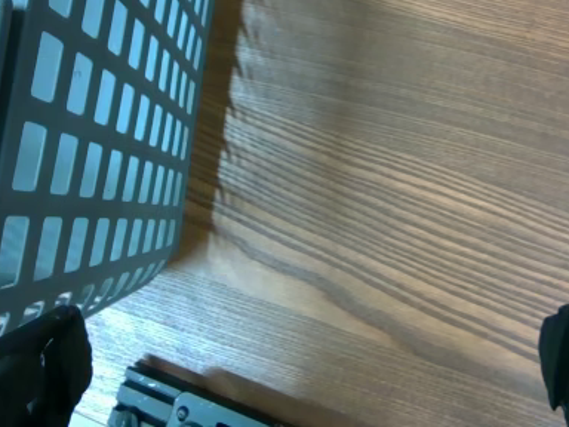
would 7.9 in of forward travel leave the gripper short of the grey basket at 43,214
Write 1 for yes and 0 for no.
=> 0
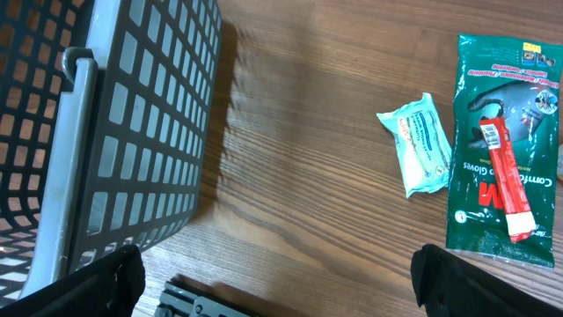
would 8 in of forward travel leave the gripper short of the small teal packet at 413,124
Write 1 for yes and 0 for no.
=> 1
